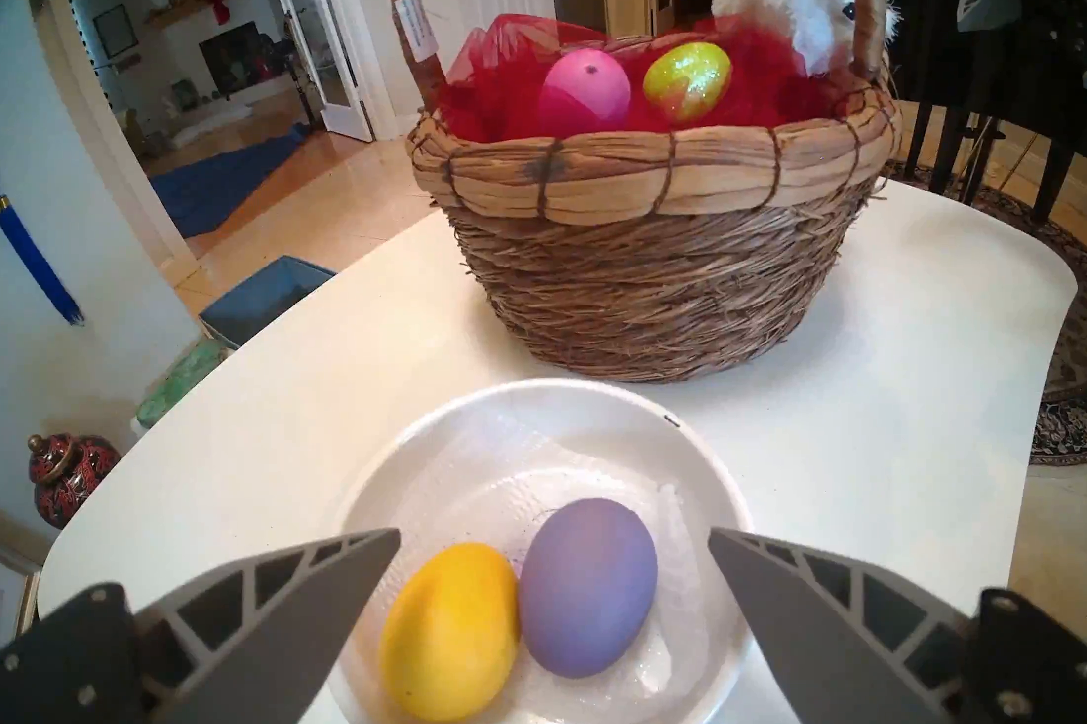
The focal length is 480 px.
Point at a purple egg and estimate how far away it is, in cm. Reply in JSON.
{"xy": [588, 598], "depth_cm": 13.1}
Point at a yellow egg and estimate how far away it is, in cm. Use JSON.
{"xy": [448, 632], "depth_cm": 13.1}
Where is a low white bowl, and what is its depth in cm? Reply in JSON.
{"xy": [539, 389], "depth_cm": 18.7}
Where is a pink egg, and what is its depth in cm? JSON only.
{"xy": [581, 91], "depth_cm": 18.9}
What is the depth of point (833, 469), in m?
0.207
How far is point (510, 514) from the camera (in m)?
0.198
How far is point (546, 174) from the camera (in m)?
0.163
